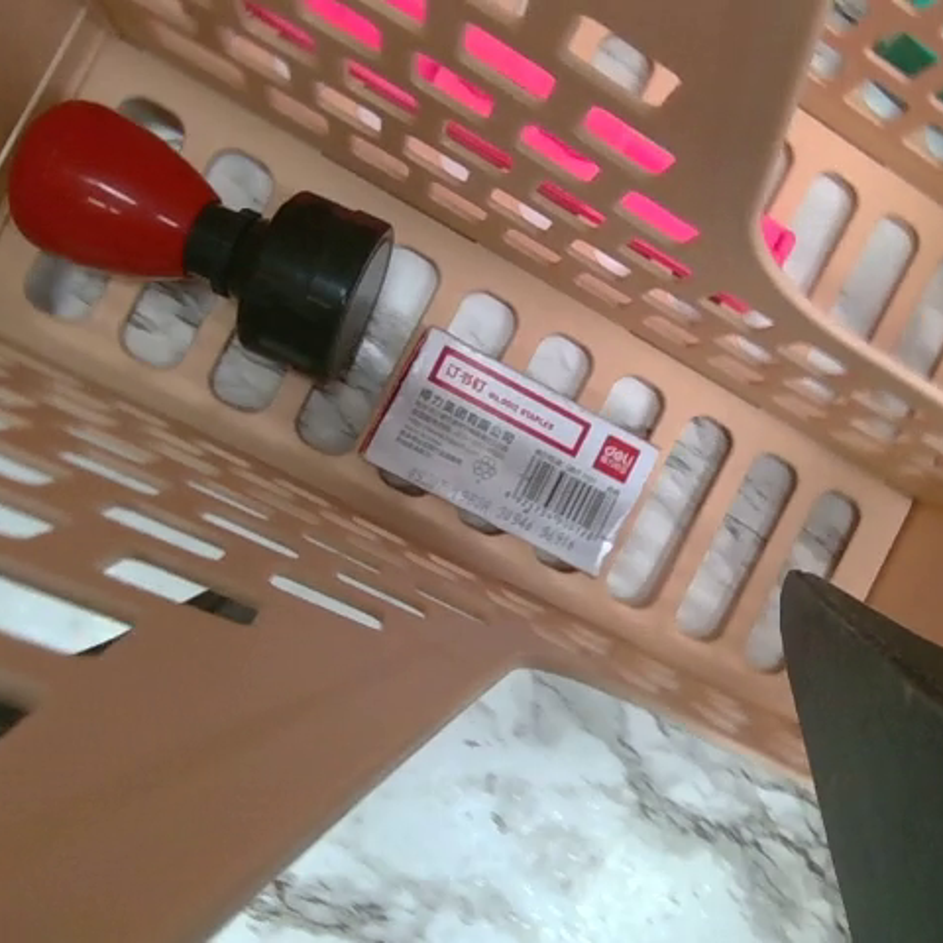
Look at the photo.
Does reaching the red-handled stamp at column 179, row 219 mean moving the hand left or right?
Left.

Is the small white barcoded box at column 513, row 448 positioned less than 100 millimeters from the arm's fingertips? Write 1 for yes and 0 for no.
1

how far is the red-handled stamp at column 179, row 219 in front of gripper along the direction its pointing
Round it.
Around 9 centimeters.

